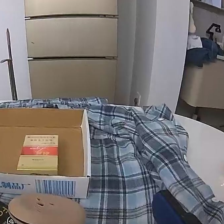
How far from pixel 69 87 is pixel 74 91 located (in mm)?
44

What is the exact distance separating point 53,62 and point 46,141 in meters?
0.915

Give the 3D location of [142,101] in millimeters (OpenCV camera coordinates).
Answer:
(235, -81, 1533)

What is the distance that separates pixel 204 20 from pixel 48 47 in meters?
1.413

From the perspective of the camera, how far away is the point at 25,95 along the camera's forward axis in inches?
66.54

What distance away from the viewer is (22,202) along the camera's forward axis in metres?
0.179

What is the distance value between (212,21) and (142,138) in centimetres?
181.7

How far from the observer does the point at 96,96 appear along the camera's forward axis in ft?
4.125

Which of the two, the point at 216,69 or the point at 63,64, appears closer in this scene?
the point at 63,64

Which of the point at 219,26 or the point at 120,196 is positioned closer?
the point at 120,196

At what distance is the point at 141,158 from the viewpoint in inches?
12.58

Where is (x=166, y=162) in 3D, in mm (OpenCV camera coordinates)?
(77, 67, 269)

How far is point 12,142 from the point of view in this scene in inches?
12.89

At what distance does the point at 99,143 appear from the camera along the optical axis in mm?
359

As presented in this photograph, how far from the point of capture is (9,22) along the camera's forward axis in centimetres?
139.6

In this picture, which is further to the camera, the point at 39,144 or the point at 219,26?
the point at 219,26

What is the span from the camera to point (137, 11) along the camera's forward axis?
1511 mm
